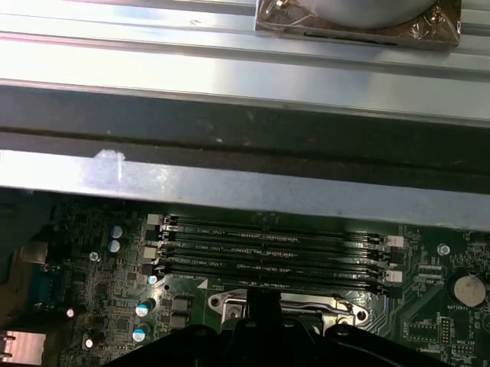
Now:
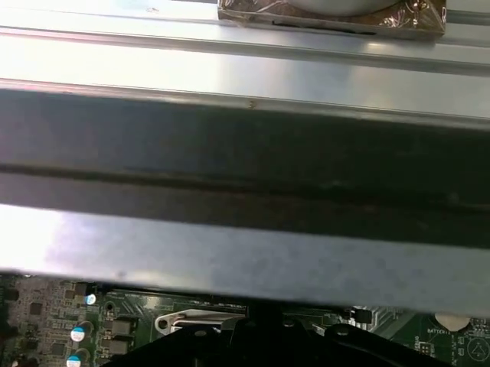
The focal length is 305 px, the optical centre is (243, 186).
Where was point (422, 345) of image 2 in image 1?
[443, 320]
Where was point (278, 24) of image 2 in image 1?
[309, 35]
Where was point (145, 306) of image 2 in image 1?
[198, 286]
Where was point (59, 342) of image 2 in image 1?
[122, 318]
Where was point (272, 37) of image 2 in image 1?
[303, 46]
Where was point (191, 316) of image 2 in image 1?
[240, 294]
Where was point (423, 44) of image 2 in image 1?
[439, 54]
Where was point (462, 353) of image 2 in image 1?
[478, 326]
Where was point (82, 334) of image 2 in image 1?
[146, 310]
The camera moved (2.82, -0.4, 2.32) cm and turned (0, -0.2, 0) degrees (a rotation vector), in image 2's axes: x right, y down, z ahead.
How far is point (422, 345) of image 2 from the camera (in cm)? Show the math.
Same point in image 1: (443, 320)
Lens distortion: small
Without the rotation = (443, 320) rotated by (0, 0.2, 0) degrees = (445, 320)
Disparity in y = 320 - 345 = -25 px
Pixels from centre = 320 - 186 = 134 px
Depth = (focal length * move down - pixels from centre * move ahead) / disparity = (305 * (-0.4) - 134 * 2.32) / (-25) = (-122 - 310.88) / (-25) = -432.88 / (-25) = 17.3 cm
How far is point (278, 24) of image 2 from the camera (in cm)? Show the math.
Same point in image 1: (309, 35)
Lens distortion: small
Without the rotation = (309, 35) rotated by (0, 0.2, 0) degrees = (310, 35)
Disparity in x = 310 - 278 = 32 px
Pixels from centre = 310 - 243 = 67 px
Depth = (focal length * move right - pixels from centre * move ahead) / disparity = (305 * 2.82 - 67 * 2.32) / 32 = (860.1 - 155.44) / 32 = 704.66 / 32 = 22.0 cm
